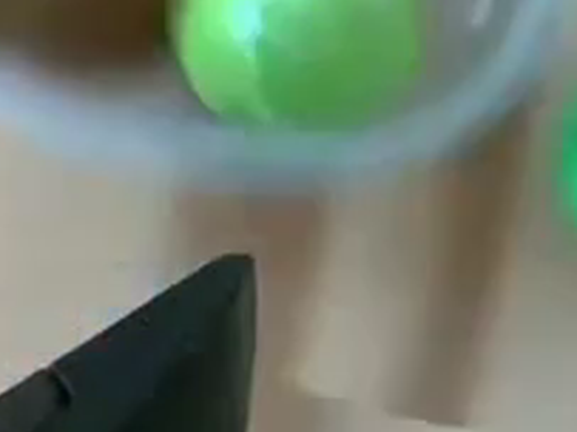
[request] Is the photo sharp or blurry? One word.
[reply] Blurry
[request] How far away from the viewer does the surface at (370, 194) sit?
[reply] 227 mm
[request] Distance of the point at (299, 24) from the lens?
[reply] 183 mm
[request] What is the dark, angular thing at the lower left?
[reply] A gripper finger
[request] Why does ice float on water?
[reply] Ice is less dense than liquid water because its molecules are spaced farther apart when frozen.
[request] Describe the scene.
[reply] A blurry close-up shows a shiny, rounded green object inside a clear or whitish container with a curved rim. Below it is a pale surface with brownish streaks or shadows, and a dark gripper finger reaches in from the lower left. A bit of brighter green shows at the right edge.
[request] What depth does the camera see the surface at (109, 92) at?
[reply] 209 mm
